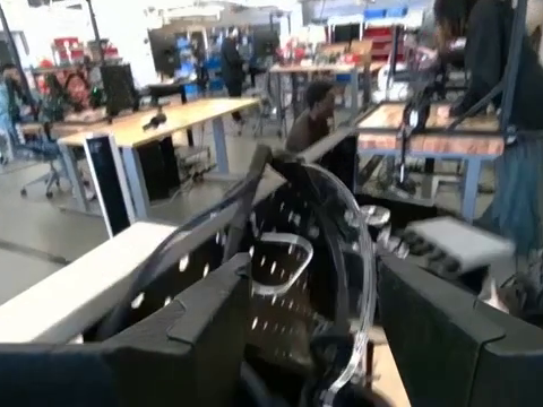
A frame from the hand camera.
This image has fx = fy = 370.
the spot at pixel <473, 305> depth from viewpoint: 71mm.
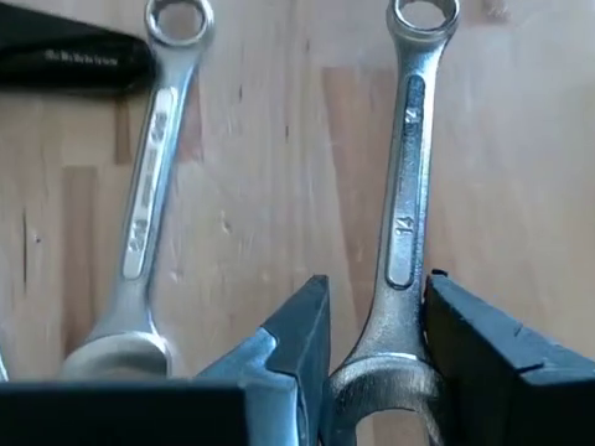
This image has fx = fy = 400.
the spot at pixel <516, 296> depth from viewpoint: 138mm.
